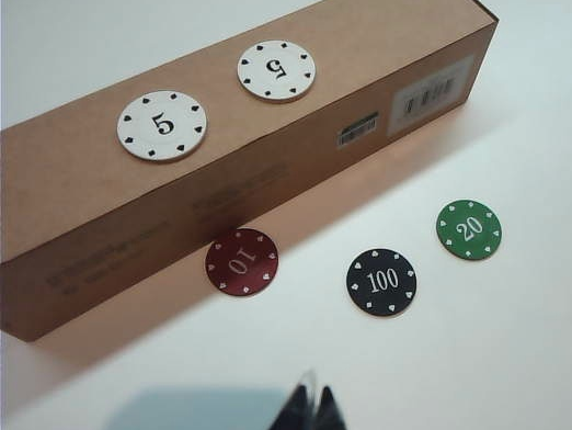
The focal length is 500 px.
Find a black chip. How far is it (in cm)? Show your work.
Position in the image: (382, 282)
Edge pixels: (347, 280), (417, 285)
Apparent size = √((417 − 347)² + (285 − 280)²) = 70 px
Actual size ≈ 3.9 cm
Distance from the camera = focal length × actual size ÷ apparent size = 500 × 3.9 ÷ 70 = 27.9 cm
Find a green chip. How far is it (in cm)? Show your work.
Position in the image: (468, 229)
Edge pixels: (436, 230), (501, 230)
Apparent size = 501 − 436 = 65 px
Actual size ≈ 3.9 cm
Distance from the camera = focal length × actual size ÷ apparent size = 500 × 3.9 ÷ 65 = 30.0 cm
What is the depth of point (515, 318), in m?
0.271
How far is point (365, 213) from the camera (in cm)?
29.2
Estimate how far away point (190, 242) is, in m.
0.261
